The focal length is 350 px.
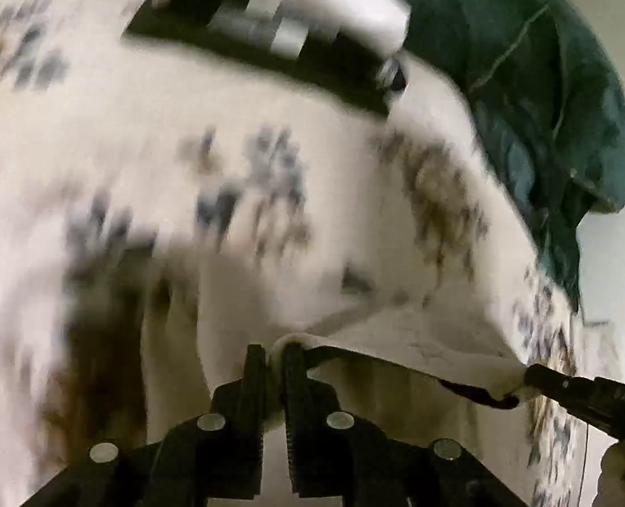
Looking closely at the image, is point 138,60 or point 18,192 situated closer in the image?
point 18,192

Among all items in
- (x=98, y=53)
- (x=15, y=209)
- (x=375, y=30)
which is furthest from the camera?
(x=375, y=30)

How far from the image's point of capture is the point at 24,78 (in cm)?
19.5

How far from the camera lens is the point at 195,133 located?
28.1 centimetres

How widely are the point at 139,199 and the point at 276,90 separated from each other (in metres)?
0.205

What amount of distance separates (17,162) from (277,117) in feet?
0.832

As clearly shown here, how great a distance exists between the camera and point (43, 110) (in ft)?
0.666

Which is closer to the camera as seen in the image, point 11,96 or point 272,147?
point 11,96

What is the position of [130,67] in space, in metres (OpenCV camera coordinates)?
(-0.165, -0.180, 0.260)

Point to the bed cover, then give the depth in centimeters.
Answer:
(14,162), 18.2 centimeters

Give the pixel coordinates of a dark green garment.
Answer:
(528, 71)

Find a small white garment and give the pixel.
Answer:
(409,336)

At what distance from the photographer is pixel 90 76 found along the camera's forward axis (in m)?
0.234

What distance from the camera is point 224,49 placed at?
31.9 centimetres

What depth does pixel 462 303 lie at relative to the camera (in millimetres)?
428

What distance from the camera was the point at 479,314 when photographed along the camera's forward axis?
0.446 meters

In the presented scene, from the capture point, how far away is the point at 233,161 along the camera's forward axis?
0.296 m

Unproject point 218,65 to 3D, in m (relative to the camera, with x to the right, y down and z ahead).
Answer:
(-0.094, -0.202, 0.318)

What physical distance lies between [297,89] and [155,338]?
12.25 inches

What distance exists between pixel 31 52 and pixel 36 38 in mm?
21
